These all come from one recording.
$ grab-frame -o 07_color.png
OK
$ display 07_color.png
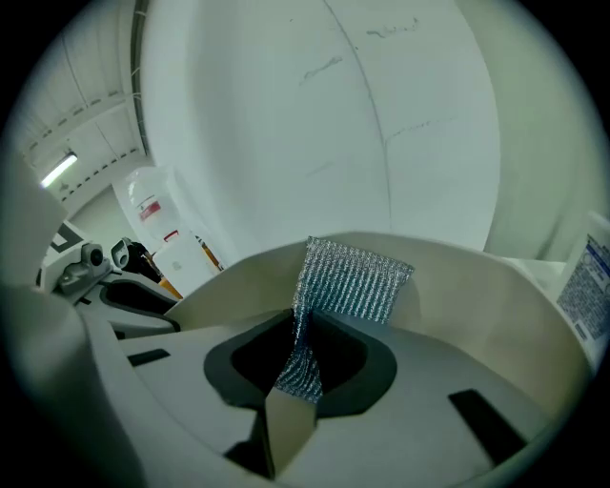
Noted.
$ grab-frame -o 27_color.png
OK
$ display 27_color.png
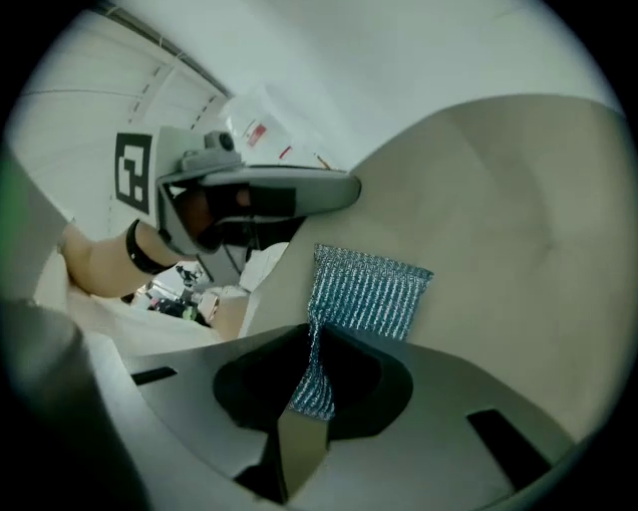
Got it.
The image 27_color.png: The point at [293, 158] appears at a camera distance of 86.4 cm.
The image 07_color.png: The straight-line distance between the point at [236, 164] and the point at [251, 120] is 10.2 cm.
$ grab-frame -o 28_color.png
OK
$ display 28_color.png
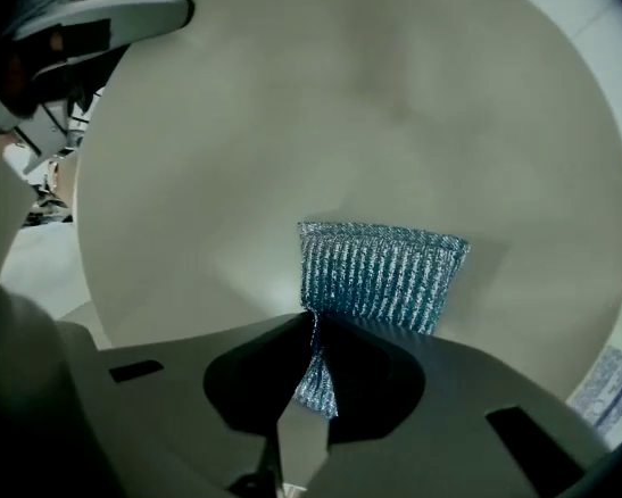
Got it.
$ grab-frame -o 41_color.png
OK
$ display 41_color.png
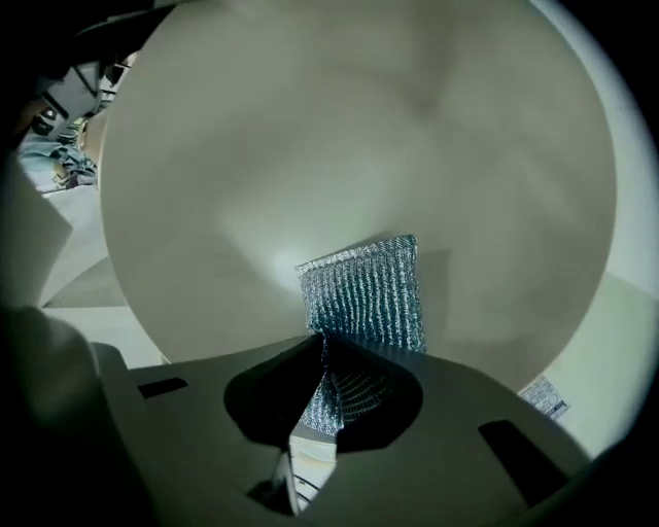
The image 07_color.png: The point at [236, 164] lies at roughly 24.6 cm from the camera.
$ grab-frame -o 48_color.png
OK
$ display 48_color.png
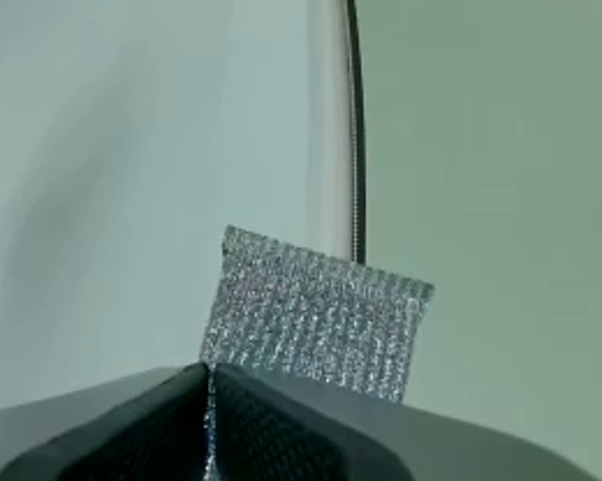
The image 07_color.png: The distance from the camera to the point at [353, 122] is 10.2 cm.
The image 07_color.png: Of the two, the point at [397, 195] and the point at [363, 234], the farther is the point at [363, 234].
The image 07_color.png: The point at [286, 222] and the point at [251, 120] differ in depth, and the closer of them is the point at [251, 120].
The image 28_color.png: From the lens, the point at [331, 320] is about 10.2 cm away.
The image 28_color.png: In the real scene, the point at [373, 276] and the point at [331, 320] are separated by 3.9 cm, point to point.
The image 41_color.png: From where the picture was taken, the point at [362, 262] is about 11.4 cm away.
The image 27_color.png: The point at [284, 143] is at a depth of 81.9 cm.
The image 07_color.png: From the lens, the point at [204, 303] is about 12.6 cm away.
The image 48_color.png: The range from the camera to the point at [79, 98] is 44.4 cm.
